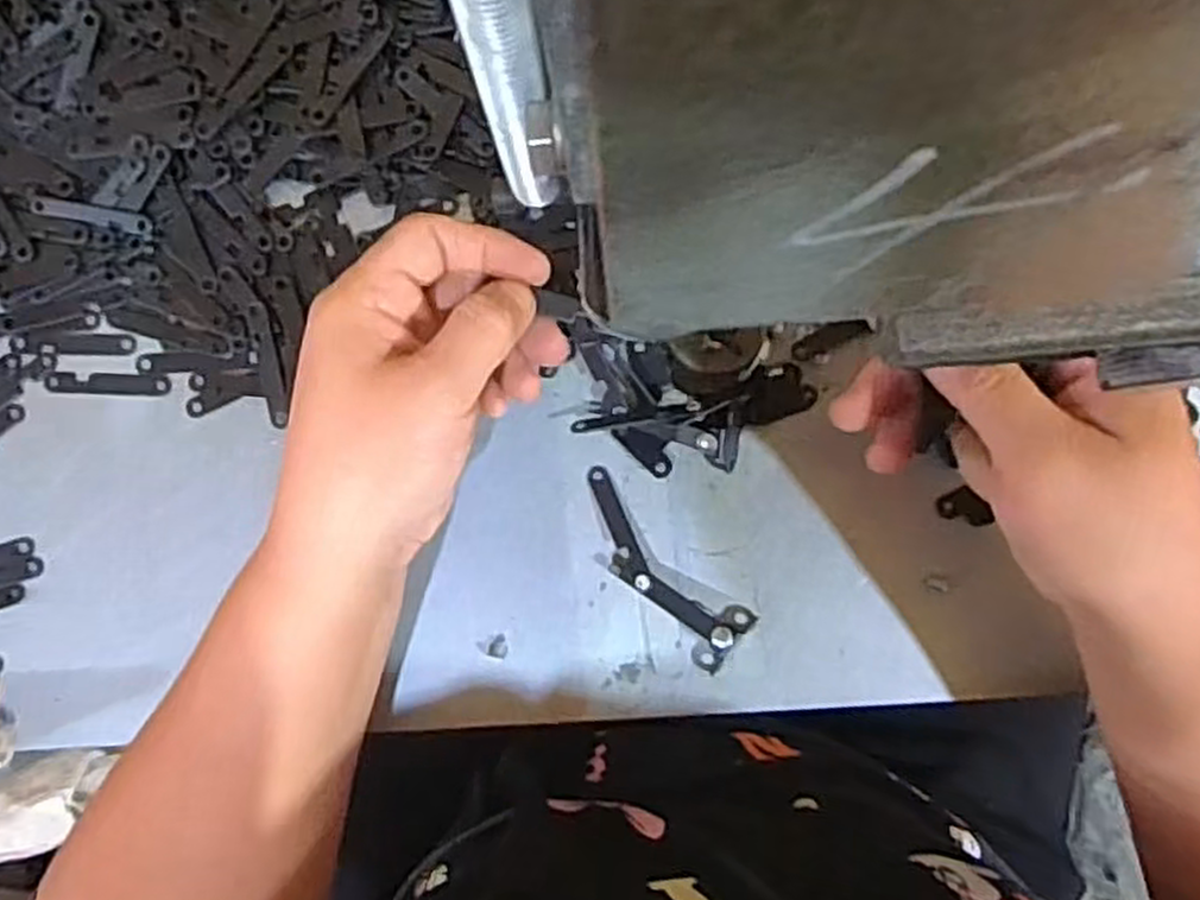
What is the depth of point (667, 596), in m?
0.355
